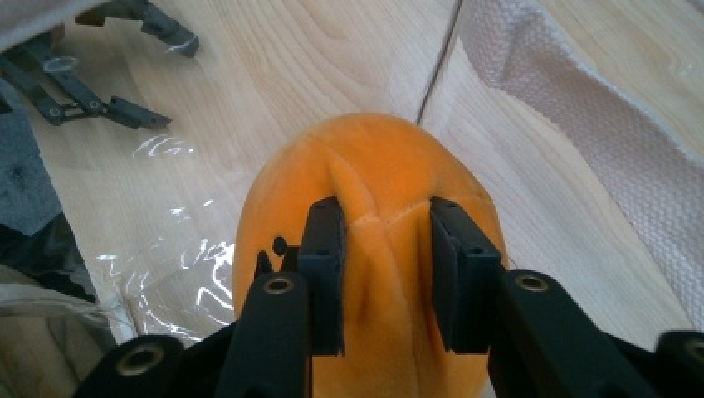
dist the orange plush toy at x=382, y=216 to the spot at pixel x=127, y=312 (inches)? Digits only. 9.6
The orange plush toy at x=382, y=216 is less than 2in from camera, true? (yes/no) no
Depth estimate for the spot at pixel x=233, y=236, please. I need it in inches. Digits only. 10.3
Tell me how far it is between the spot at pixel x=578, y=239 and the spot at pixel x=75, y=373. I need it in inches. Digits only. 15.2
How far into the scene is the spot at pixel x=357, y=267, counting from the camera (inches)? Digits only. 3.5
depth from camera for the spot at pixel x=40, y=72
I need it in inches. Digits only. 9.0
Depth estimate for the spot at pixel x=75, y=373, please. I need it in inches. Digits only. 10.8
